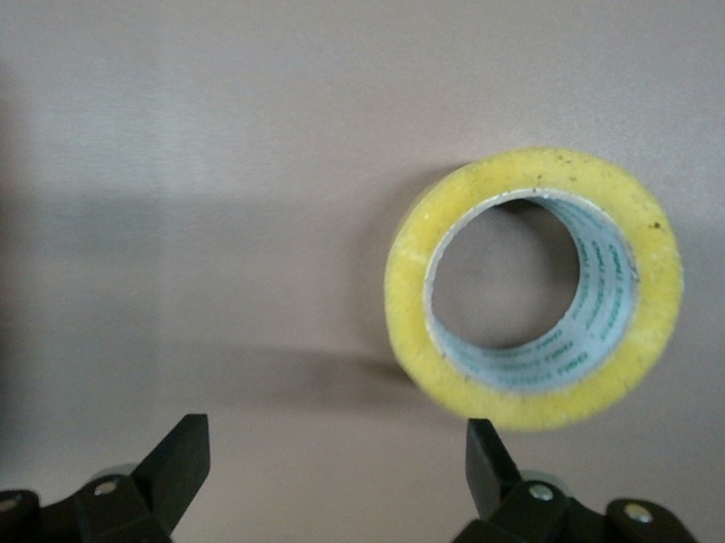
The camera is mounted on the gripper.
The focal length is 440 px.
Q1. the depth at point x=697, y=268, in centimeters? Digits only.
A1. 20.5

Q2. From where this photo was taken, how far away is point x=563, y=519, in centimeters? Digits only.
A2. 9.7

Q3. Distance between point x=195, y=309 and point x=193, y=377 please
[centimeters] Digits only.
A3. 3.7

Q4. how far is point x=66, y=178 from point x=697, y=268 in real life
[centimeters] Digits only.
A4. 30.9

Q5. What's the distance to point x=51, y=422 from the camera position, in centimeters? Digits only.
A5. 24.0

